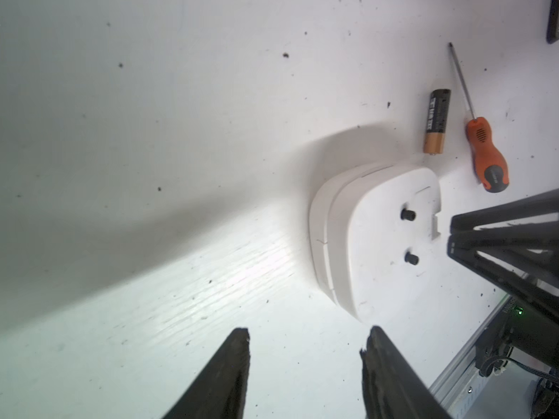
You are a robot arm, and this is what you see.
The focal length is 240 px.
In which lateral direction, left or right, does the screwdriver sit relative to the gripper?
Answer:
Right.
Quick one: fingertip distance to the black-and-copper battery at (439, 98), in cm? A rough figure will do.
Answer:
19 cm.
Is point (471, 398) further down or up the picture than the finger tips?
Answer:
Down.
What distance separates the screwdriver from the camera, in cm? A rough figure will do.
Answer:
24 cm.
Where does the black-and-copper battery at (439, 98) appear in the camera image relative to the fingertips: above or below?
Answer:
Above.
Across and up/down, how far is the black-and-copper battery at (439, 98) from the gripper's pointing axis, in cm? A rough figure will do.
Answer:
10 cm right and 7 cm up.
